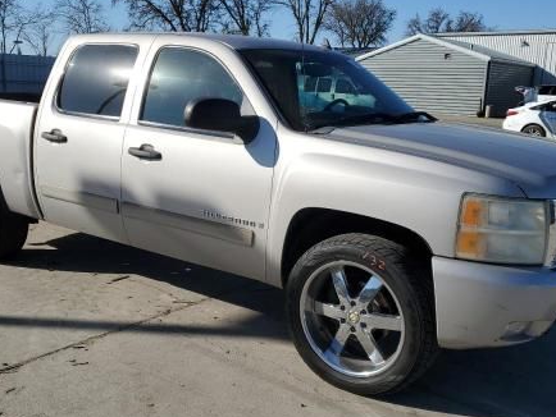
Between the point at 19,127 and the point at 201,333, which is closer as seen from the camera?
the point at 201,333

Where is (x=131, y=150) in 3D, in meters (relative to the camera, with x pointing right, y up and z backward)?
(-0.94, 0.37, -4.29)

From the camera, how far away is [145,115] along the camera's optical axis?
4332 mm

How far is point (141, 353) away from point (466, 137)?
7.55 feet

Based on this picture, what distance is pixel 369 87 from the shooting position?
463 cm

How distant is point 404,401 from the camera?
3.48 meters

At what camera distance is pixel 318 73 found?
4.42 meters

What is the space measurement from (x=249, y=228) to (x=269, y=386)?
896 mm

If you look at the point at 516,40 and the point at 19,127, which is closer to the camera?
the point at 19,127

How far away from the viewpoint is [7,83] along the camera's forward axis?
104 feet

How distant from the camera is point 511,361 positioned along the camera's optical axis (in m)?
4.02

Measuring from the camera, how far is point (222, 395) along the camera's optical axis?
11.3ft

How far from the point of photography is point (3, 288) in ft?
16.4

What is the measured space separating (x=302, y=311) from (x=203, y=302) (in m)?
1.41

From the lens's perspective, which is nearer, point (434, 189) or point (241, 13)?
point (434, 189)

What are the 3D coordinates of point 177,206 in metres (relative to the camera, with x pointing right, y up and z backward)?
(-0.62, 0.01, -4.12)

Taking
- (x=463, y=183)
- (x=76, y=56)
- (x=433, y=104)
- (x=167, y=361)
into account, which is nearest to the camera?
(x=463, y=183)

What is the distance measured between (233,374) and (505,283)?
5.20 feet

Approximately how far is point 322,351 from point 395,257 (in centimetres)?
74

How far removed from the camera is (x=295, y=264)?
379cm

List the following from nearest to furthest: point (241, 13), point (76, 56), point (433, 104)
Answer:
point (76, 56) < point (433, 104) < point (241, 13)

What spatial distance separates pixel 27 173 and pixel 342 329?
2848 mm

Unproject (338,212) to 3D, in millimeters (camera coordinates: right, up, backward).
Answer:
(326, -25, -3561)
